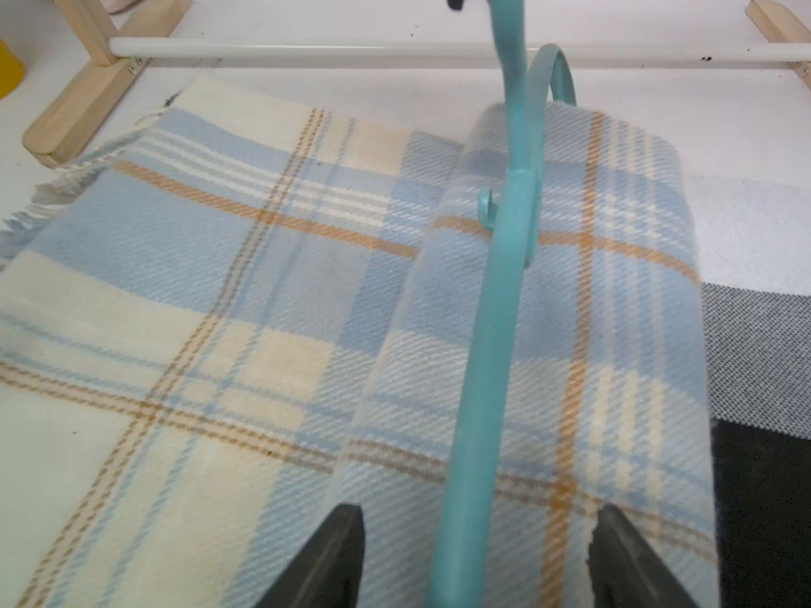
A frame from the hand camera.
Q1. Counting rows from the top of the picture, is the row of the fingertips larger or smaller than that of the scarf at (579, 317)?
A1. The row number is larger for the fingertips.

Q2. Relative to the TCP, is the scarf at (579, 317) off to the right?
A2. Yes.

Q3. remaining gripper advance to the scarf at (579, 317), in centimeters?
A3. About 8 cm, forward only.

